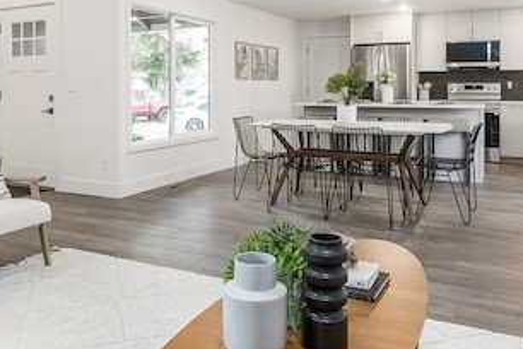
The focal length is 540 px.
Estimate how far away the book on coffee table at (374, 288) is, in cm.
178.6
